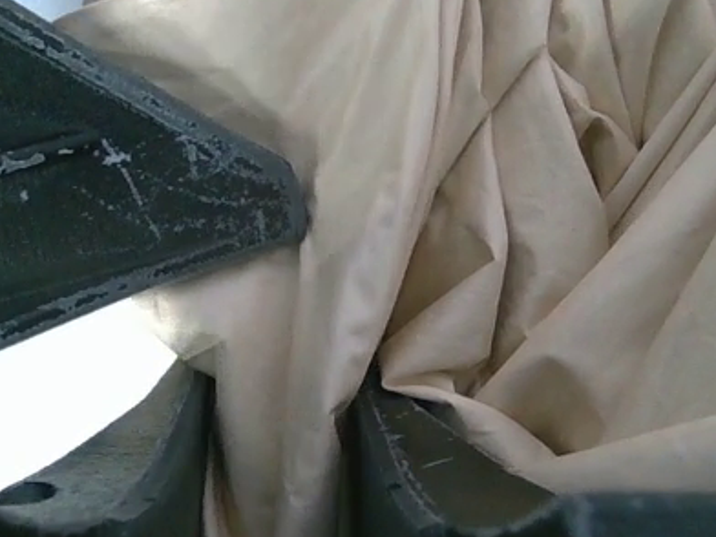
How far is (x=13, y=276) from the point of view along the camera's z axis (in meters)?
0.101

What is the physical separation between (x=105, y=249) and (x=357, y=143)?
0.045 metres

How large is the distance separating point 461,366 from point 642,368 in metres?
0.032

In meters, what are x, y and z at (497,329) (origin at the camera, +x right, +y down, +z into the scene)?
(0.026, 0.011, 0.136)

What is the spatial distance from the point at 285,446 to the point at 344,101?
0.058 m

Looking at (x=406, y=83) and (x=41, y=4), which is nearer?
(x=406, y=83)

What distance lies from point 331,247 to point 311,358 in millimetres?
19

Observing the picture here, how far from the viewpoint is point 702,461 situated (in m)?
0.114

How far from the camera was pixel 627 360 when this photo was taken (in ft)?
0.432

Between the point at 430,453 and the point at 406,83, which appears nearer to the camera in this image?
the point at 430,453

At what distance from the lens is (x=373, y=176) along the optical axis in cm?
12.1

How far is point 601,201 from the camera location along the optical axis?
139 mm

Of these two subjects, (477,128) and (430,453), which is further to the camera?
(477,128)

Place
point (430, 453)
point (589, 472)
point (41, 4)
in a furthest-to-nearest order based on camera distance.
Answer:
point (41, 4)
point (589, 472)
point (430, 453)

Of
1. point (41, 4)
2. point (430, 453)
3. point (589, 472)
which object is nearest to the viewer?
point (430, 453)

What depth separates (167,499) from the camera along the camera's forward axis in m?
0.073

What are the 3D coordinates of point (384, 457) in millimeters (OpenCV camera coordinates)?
(3, 23, 88)

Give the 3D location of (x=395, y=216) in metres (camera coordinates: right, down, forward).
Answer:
(0.006, -0.009, 0.121)

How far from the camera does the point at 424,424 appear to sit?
10.1 centimetres

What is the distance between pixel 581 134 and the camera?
0.451 feet

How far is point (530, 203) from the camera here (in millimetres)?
135

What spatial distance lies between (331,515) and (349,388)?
0.020 meters

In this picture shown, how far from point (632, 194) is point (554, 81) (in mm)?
25
